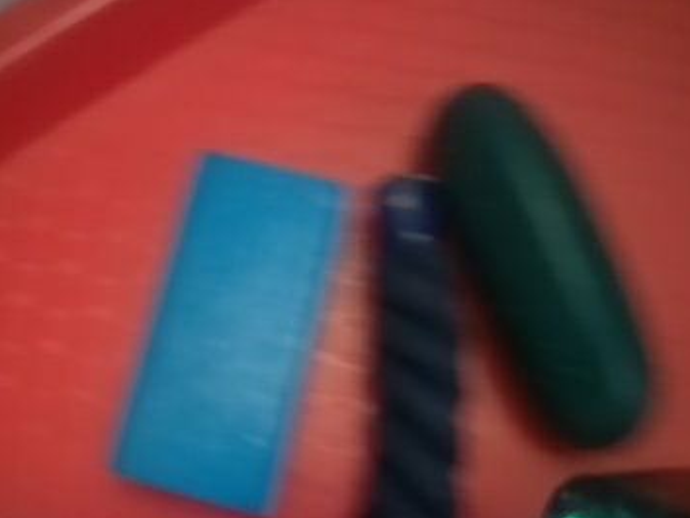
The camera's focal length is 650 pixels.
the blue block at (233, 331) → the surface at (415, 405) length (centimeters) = 3.4
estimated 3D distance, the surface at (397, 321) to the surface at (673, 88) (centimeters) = 8.9
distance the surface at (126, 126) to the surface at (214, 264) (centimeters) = 4.0
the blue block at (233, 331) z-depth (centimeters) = 11.4
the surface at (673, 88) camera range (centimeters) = 15.1
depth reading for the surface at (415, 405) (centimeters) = 11.0
